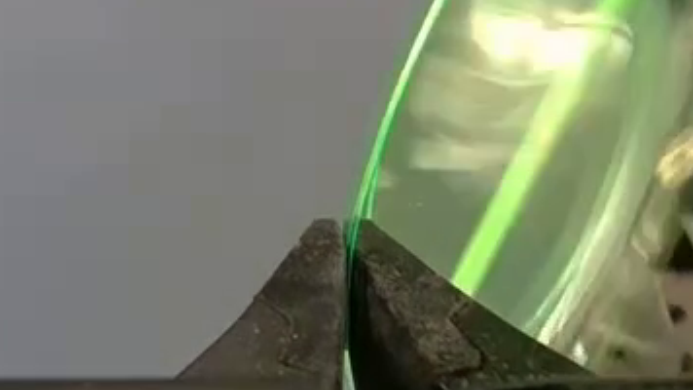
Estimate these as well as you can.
Tell which is farther away: the point at x=74, y=273 or the point at x=217, y=299. Answer in a sentence.
Answer: The point at x=217, y=299 sits farther back.
For this image, determine the depth of the point at x=226, y=234. Use cm. Tell me briefly.
Answer: Looks like 25.3 cm.
Need to know the nearer one: the point at x=456, y=305 or the point at x=2, y=194. Answer in a sentence.
Answer: The point at x=456, y=305 is the nearer one.
Taking the point at x=366, y=351 as the reference, how far behind it is the point at x=275, y=78 in depth (cm)? Tell me briefly.
Answer: Looks like 18.1 cm.
So how far is the point at x=275, y=78 from the point at x=456, y=305 (cm)? Tell me briefly.
Answer: About 20.6 cm.
